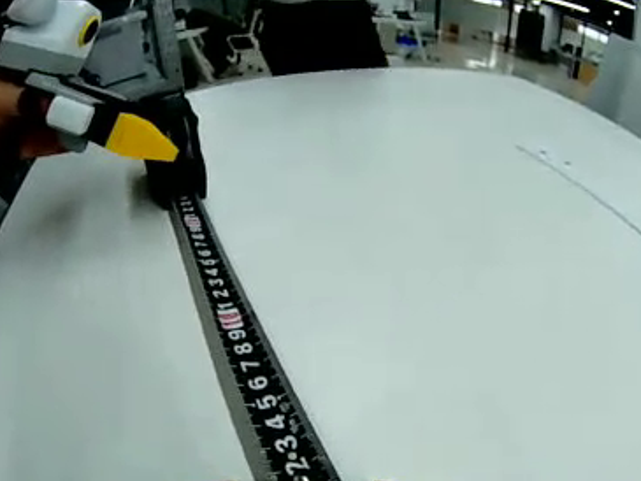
**Depth of point (144, 357) from the viewer? No need to be exact.**
16 cm

**Do you think point (346, 120) or point (51, 76) is closer to the camera?**
Point (51, 76)

**Hey, which is nearer the camera, point (462, 302) or point (274, 144)?**
Point (462, 302)

**How far apart, point to point, are point (218, 167) and point (51, 76)? No need to be exact.**
17 cm

**which one closer to camera, point (483, 473) or point (218, 167)?**
Point (483, 473)

